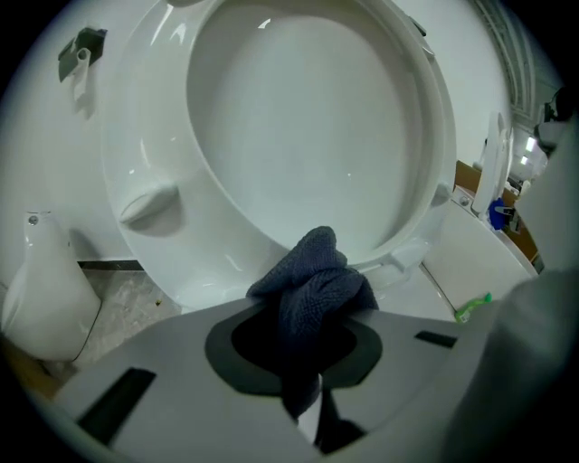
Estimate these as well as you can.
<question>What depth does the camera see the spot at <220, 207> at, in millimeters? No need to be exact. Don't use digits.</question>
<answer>one hundred sixteen millimetres</answer>
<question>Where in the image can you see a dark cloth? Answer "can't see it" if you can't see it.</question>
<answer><313, 279></answer>
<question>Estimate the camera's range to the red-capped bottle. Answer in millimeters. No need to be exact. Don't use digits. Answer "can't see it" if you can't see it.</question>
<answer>can't see it</answer>
